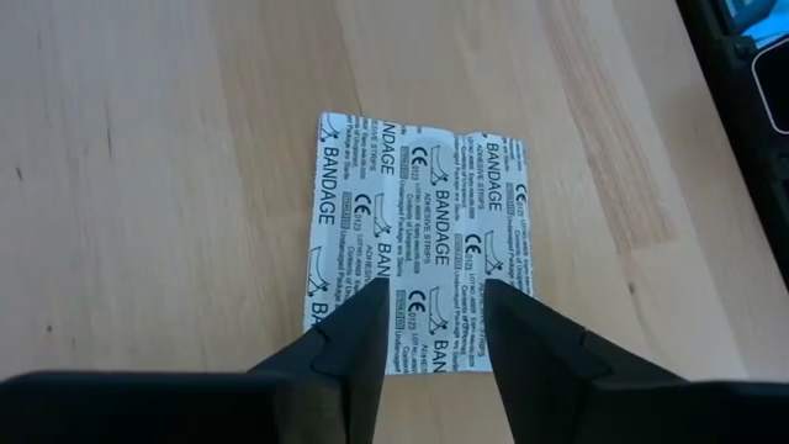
Query: How far in front of the end effector tip, along its axis, is the square silvery-white foil sachet?
Result: 3.8 cm
